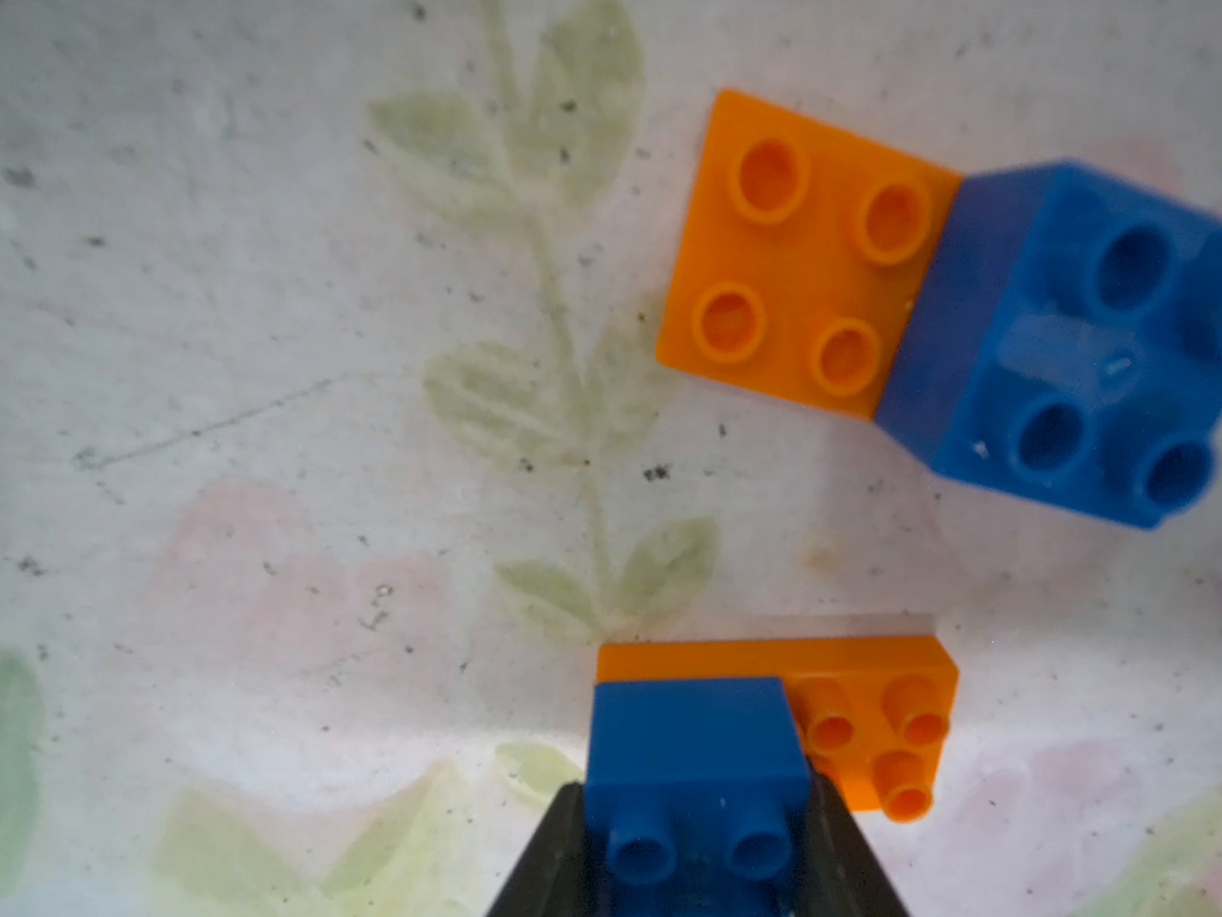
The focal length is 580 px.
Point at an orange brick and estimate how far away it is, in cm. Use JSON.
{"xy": [814, 223], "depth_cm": 7.2}
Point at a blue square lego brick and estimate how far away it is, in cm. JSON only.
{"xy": [1100, 309], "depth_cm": 5.6}
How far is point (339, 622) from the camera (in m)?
0.099
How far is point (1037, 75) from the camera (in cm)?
7.8
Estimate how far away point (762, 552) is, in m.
0.101
